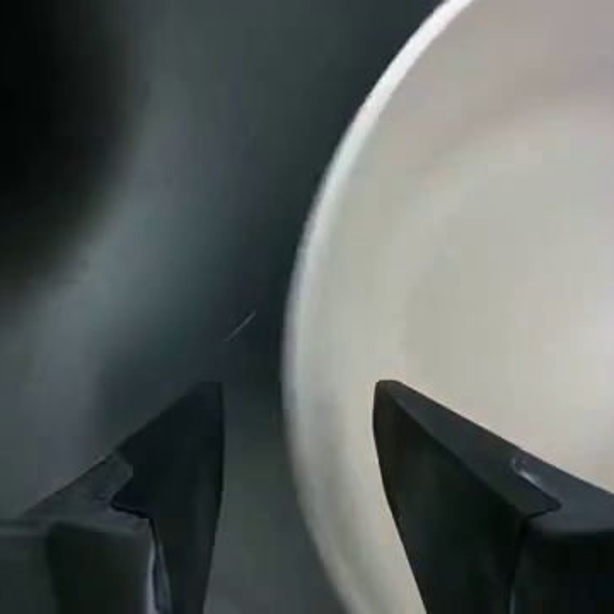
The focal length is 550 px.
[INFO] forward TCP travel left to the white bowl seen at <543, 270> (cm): 4.7
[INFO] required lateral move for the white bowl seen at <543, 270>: right
